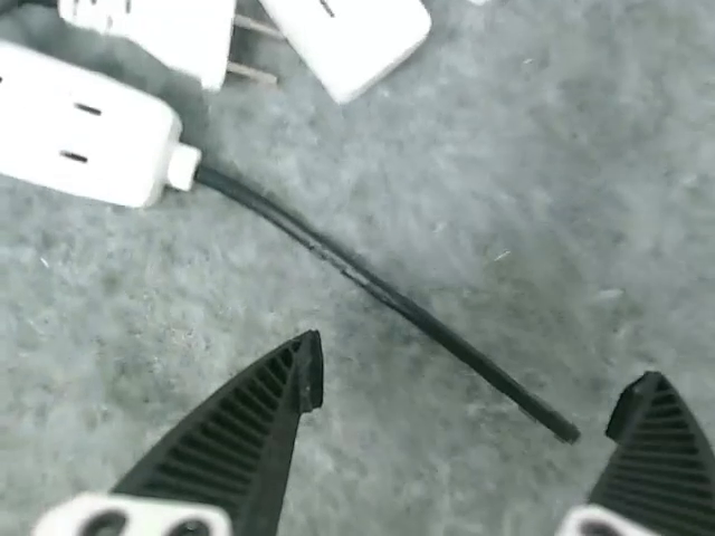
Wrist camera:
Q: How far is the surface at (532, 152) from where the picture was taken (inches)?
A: 6.1 in
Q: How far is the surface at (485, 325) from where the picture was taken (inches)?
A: 6.2 in
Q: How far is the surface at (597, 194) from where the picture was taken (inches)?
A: 6.3 in
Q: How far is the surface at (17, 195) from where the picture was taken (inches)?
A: 5.5 in
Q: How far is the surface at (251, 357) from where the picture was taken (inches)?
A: 5.9 in
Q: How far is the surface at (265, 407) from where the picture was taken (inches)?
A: 3.9 in
